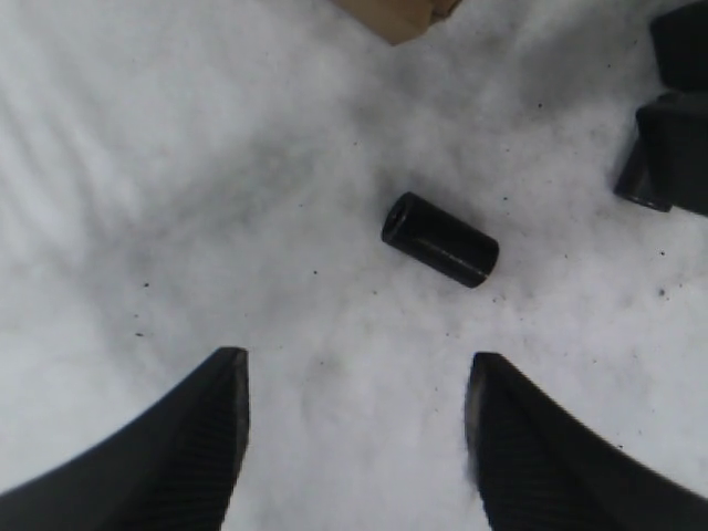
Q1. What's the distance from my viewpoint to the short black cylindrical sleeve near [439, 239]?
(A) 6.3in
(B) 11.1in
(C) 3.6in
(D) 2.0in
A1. A

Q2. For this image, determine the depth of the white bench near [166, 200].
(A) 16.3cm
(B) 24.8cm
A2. A

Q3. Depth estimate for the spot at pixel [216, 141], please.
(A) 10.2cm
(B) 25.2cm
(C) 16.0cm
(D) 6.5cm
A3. C

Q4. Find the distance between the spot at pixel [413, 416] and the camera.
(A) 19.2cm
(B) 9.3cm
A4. A

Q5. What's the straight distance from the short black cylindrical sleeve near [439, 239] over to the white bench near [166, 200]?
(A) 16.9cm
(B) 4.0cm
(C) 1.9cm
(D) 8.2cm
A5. D

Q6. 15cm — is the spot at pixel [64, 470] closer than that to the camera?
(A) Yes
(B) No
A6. A

